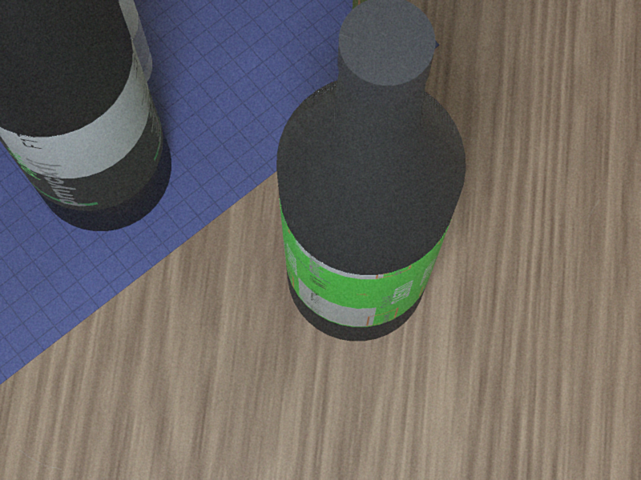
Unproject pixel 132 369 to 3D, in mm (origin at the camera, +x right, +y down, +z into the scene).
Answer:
(-101, 69, 653)

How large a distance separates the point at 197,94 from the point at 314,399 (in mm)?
186

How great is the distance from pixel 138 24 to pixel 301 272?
176 millimetres

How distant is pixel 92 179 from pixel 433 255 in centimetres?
17.2

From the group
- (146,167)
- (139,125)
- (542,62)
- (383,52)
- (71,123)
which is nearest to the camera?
(383,52)

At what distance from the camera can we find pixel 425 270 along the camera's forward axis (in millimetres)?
555

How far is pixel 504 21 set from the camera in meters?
0.707

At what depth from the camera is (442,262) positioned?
669 millimetres

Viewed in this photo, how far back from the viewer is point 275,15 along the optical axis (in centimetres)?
70.7

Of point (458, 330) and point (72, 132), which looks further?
point (458, 330)

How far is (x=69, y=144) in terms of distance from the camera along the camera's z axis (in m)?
0.539

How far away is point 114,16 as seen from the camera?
0.500 metres

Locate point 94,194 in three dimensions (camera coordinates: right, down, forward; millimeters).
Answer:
(-113, -23, 609)

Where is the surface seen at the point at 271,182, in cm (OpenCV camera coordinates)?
(-2.8, -3.2, 68.1)

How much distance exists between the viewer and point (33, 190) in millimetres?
678

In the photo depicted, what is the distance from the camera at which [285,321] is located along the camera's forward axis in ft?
2.165

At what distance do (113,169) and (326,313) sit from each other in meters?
0.126

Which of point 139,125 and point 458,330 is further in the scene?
point 458,330

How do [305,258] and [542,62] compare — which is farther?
[542,62]

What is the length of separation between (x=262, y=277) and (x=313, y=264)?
144 millimetres

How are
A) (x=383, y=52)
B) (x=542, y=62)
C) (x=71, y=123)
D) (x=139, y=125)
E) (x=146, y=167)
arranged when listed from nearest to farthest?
(x=383, y=52) → (x=71, y=123) → (x=139, y=125) → (x=146, y=167) → (x=542, y=62)

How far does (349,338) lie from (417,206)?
198 mm

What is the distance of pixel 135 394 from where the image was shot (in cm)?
64.9
